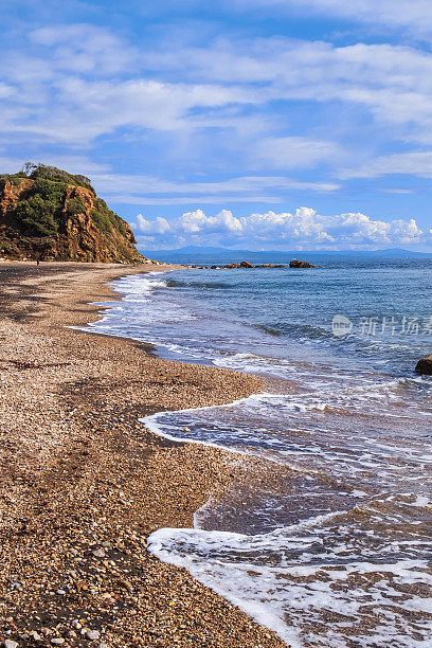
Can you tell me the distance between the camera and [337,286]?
2196 inches

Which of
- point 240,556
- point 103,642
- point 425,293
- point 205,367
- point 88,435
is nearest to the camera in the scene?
point 103,642

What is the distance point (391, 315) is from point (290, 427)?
75.6ft

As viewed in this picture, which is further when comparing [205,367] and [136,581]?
[205,367]

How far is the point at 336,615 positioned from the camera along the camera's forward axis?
4.30 metres

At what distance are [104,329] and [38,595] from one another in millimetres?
15371

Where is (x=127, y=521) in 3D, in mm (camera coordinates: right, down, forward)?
(-938, 2099, 5386)

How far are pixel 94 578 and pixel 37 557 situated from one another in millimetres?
599

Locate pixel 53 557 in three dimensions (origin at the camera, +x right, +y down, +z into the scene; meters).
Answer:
(-1.45, 2.09, 4.53)

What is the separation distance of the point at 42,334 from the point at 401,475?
40.0 feet

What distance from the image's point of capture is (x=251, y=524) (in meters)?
5.78

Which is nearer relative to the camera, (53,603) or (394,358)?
(53,603)

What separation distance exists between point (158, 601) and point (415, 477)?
4601mm

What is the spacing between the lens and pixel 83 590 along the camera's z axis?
4.13m

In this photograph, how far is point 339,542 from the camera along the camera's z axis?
17.9 feet

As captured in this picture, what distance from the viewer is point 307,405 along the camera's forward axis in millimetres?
10853

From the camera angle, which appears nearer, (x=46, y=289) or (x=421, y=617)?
(x=421, y=617)

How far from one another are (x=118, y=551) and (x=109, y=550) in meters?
0.08

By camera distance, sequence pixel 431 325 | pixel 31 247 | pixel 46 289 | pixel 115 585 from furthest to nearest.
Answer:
pixel 31 247
pixel 46 289
pixel 431 325
pixel 115 585

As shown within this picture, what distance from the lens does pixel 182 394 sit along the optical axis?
1086cm

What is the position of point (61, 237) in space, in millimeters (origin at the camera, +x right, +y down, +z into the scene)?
(-23733, -13247, 78311)

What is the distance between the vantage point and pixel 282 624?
4.09 metres

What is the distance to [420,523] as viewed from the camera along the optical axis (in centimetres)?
592
